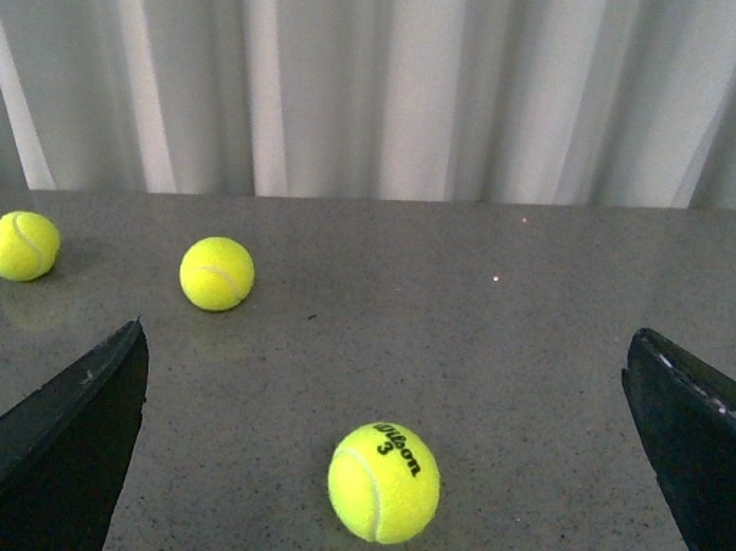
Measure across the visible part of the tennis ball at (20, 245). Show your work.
Actual span ~ 6.7 cm
Edges: (20, 212), (20, 281)
Apparent span = 281 - 212 = 69 px
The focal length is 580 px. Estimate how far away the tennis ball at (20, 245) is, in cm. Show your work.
Depth = focal length * actual span / apparent span = 580 * 6.7 / 69 = 56.3 cm
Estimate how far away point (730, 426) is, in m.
0.075
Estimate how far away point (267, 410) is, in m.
0.438
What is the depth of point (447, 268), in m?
0.606
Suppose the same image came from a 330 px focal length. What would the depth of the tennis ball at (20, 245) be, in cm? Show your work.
Depth = focal length * actual span / apparent span = 330 * 6.7 / 69 = 32.0 cm
